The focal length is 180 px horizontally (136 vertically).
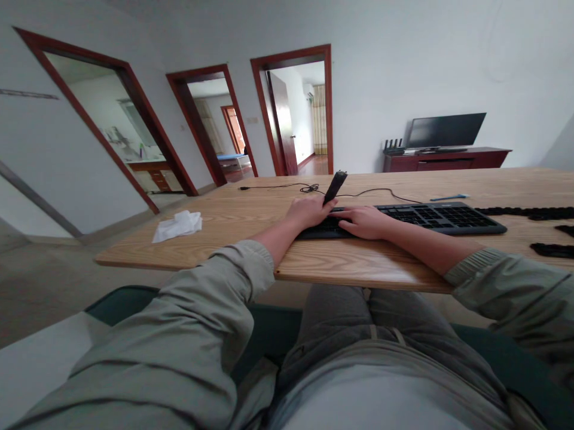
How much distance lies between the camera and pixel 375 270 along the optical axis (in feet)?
0.94

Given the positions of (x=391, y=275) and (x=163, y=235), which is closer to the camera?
(x=391, y=275)

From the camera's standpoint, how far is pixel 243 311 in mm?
223

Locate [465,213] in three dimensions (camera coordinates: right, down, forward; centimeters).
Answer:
(39.7, -0.4, 37.7)

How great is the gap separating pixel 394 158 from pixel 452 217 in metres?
2.14

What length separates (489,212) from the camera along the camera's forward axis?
0.39 metres

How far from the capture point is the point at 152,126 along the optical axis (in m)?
2.37

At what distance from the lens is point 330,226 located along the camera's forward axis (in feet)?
1.33

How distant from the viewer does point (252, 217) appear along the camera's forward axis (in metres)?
0.52

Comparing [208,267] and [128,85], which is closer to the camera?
[208,267]

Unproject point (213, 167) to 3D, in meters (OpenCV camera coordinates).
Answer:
(-1.223, -1.069, 3.200)

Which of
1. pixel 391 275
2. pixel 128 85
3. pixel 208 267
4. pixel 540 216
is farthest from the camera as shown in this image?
pixel 128 85

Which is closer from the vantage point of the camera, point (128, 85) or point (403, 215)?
point (403, 215)

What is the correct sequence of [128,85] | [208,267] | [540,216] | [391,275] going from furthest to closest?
[128,85], [540,216], [391,275], [208,267]

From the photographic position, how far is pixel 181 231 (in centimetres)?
49.0

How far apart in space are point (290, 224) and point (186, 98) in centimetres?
322.2

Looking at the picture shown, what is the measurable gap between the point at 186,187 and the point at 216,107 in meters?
3.92

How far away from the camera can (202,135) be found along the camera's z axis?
9.473ft

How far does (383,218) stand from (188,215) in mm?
514

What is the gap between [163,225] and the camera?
533mm

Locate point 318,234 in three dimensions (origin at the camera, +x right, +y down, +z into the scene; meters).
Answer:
(0.068, 0.053, 0.391)

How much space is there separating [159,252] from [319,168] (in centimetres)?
626.5

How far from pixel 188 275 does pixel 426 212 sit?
47.8 centimetres
